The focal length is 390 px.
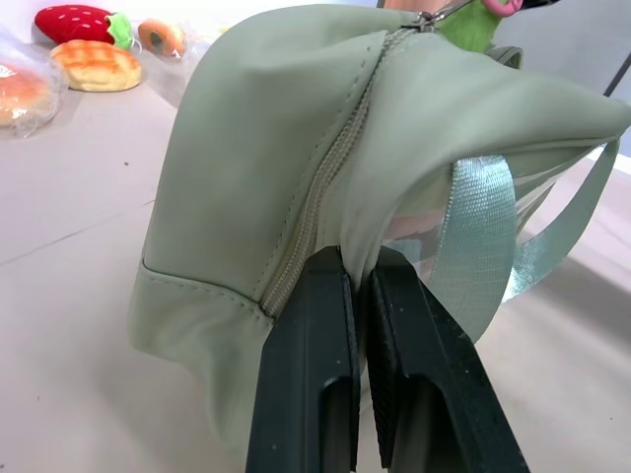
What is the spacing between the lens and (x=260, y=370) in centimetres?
6.4

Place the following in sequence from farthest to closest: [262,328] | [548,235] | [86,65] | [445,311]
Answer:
[86,65]
[548,235]
[262,328]
[445,311]

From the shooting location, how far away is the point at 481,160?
0.090 metres

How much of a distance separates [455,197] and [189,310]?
0.088 meters

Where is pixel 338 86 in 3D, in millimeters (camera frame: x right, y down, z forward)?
(5, -37, 95)

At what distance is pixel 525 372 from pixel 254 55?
0.773ft

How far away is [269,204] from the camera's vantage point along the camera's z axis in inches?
4.26

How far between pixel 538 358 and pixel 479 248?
194mm

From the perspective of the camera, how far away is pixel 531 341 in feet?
0.844

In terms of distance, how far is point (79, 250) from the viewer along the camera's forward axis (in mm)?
239

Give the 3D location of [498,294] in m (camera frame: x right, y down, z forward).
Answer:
(0.050, 0.017, 0.108)

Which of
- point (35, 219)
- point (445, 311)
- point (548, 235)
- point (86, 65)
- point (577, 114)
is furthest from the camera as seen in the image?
point (86, 65)

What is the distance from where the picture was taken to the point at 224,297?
0.393 feet

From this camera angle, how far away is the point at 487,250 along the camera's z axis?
3.91 inches

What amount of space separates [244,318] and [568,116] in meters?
0.105

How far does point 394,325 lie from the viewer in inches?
2.60

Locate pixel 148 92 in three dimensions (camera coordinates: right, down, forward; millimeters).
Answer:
(-196, -165, 441)

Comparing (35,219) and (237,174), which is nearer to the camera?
(237,174)

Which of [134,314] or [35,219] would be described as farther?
[35,219]

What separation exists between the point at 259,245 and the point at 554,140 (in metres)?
0.082

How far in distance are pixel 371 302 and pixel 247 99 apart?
0.062 metres

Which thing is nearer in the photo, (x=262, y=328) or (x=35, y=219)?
(x=262, y=328)

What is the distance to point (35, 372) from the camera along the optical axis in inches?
6.90
